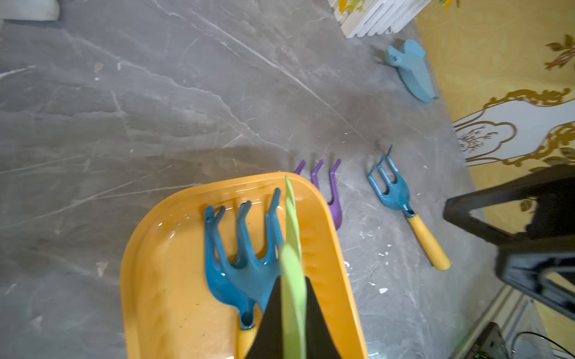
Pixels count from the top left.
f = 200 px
the spot at pixel (493, 171) rearward offset from the spot at pixel (365, 88): 13.3 centimeters
the spot at pixel (133, 26) / the spot at pixel (493, 171) distance: 76.8 centimeters
measured distance the spot at pixel (458, 168) to the spot at pixel (413, 70): 24.3 centimeters
Distance (the spot at pixel (381, 164), the spot at pixel (388, 76)): 20.5 centimeters
